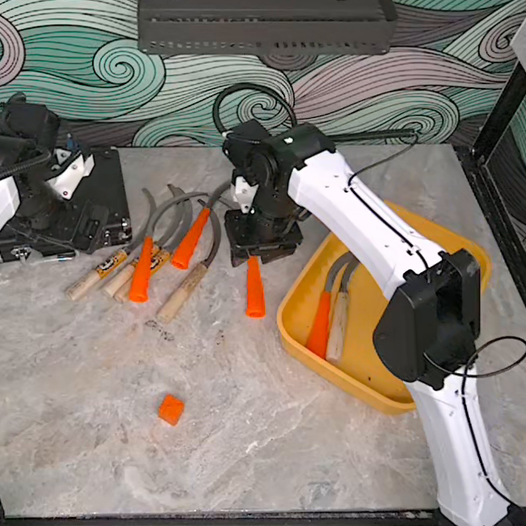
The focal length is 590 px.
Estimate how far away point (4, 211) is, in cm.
59.3
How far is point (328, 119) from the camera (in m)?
1.226
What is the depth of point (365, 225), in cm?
62.0
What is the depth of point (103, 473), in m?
0.829
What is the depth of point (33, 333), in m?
0.969
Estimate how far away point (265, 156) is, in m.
0.688
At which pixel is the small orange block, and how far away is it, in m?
(170, 409), 0.864 m
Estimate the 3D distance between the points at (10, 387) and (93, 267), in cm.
24.5
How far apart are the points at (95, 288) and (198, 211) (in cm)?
25.1
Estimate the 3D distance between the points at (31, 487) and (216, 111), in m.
0.586
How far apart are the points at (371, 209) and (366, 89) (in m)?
0.623
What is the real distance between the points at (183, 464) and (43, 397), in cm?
23.5
